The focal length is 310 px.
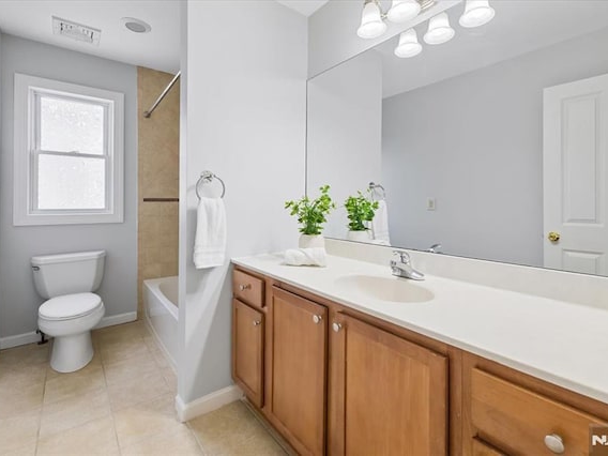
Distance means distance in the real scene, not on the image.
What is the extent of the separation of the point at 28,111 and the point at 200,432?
2.77 m

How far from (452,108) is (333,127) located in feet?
2.67

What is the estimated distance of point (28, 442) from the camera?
5.17 ft

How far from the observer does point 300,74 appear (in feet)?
7.06

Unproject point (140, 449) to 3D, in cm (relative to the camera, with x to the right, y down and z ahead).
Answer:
(-77, 105, 153)

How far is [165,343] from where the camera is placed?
96.0 inches

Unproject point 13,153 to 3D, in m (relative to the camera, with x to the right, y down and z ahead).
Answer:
(-2.28, -0.59, 2.56)

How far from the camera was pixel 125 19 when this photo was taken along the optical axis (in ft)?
7.48

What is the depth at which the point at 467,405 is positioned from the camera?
0.74 metres

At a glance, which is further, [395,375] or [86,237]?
[86,237]

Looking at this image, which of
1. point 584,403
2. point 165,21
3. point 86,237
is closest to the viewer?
point 584,403

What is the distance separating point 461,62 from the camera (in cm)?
139

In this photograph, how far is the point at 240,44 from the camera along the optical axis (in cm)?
186

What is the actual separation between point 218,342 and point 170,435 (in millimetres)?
484

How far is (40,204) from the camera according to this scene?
2723 millimetres

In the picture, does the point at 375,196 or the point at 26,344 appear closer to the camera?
the point at 375,196

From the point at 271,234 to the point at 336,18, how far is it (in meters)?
1.41

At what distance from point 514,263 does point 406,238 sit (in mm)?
516

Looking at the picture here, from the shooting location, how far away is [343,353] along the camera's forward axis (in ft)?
3.62

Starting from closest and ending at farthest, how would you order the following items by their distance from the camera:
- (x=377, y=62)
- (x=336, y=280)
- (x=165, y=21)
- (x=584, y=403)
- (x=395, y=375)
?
(x=584, y=403)
(x=395, y=375)
(x=336, y=280)
(x=377, y=62)
(x=165, y=21)

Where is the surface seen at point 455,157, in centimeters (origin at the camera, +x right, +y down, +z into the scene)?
(69, -32, 140)

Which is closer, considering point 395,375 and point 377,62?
point 395,375

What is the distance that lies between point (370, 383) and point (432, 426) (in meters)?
0.22
